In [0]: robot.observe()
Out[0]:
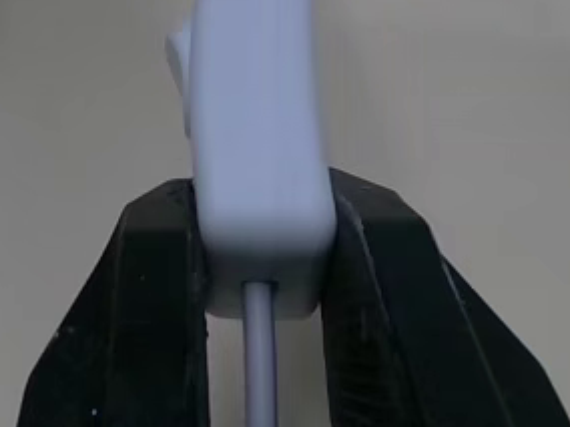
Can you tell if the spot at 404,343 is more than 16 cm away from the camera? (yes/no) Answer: no
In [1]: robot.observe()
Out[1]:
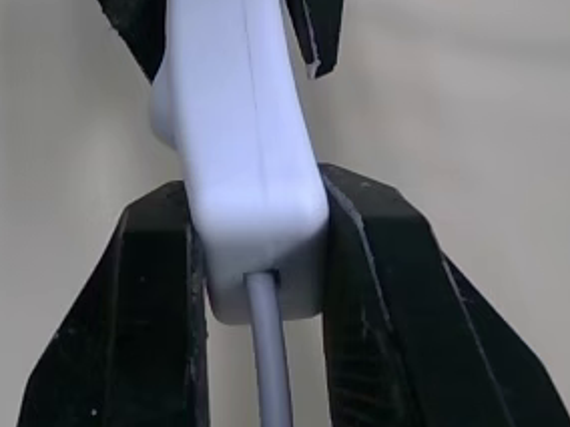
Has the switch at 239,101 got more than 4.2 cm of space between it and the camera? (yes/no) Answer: yes
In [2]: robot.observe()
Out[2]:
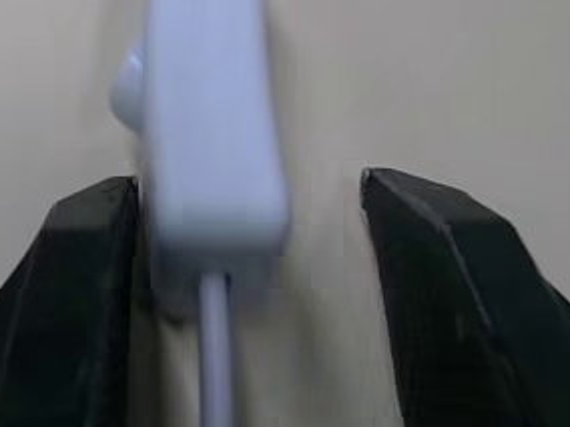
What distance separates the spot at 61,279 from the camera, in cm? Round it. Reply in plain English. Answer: About 7 cm from the camera.
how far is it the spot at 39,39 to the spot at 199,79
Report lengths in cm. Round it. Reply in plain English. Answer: 4 cm
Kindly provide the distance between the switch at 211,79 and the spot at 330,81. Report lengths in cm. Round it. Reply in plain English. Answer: Approximately 4 cm.
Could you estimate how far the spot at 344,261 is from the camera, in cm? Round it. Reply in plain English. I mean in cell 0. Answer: Its depth is about 8 cm.
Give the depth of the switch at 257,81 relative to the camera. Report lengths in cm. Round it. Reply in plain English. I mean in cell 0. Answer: The camera is 9 cm from the switch at 257,81.
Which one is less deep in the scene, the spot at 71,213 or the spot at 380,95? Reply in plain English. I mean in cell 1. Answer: The spot at 71,213 is closer to the camera.
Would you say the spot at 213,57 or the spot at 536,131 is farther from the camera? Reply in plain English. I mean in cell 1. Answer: It would be the spot at 536,131.
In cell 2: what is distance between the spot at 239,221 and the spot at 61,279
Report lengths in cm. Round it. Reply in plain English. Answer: My estimate is 2 cm.
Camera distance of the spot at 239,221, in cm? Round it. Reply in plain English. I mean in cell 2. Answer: Maybe 8 cm.
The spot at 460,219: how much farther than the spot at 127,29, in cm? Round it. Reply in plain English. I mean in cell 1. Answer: Looks like 9 cm.
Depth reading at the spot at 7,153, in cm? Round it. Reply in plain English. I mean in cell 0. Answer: Roughly 16 cm from the viewpoint.
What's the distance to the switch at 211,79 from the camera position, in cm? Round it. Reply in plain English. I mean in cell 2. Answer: Looks like 9 cm.
